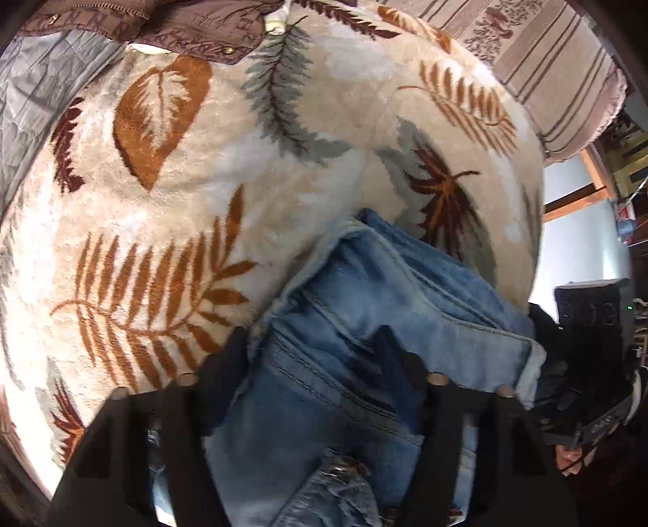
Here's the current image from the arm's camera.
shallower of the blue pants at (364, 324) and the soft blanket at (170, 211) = blue pants
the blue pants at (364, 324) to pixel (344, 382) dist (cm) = 3.3
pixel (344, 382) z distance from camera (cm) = 12.2
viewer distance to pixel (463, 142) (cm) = 19.0
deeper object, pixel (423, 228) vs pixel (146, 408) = pixel (423, 228)
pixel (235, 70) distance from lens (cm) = 17.7
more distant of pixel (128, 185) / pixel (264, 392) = pixel (128, 185)
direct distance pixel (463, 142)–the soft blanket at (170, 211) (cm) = 26.3
